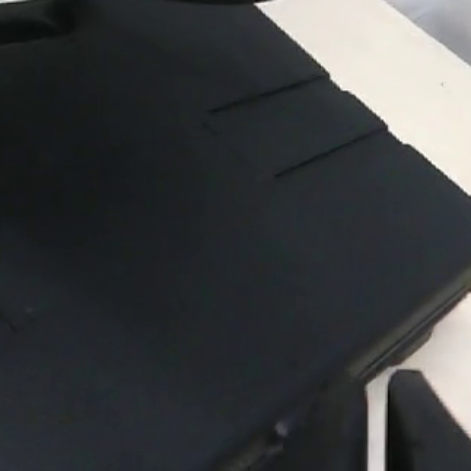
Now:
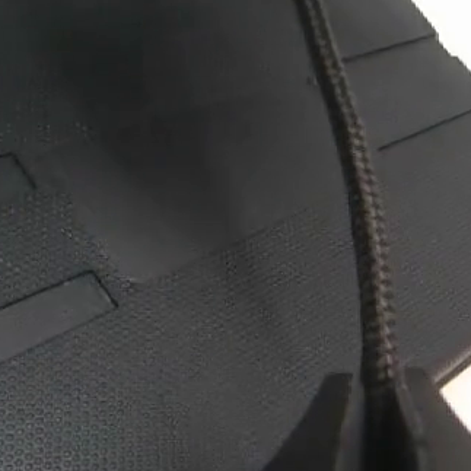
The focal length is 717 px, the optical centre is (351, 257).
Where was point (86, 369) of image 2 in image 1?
out of view
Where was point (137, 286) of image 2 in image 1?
[36, 315]
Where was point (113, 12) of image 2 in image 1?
[6, 80]
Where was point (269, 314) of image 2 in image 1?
[171, 329]
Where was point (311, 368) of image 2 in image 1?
[216, 374]
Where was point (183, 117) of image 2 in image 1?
[78, 164]
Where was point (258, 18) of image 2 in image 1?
[151, 74]
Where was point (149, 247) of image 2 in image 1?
[47, 279]
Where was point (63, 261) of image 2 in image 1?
out of view
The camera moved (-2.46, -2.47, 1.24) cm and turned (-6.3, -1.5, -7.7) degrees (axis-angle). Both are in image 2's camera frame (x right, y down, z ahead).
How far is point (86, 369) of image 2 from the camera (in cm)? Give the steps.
In image 1: out of view, so can't triangulate
Depth: about 16.9 cm
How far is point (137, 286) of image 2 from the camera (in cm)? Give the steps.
In image 1: (36, 315)
Lens distortion: small
Corrected for the turn = (36, 315) rotated by (6.3, 1.5, 7.7) degrees = (58, 195)
Parallax in y = 195 - 286 = -91 px
Pixels from centre = 195 - 257 = -62 px
Depth = (focal length * move down - pixels from centre * move ahead) / parallax = (717 * (-2.47) - (-62) * 1.24) / (-91) = (-1770.99 - (-76.88)) / (-91) = -1694.11 / (-91) = 18.6 cm
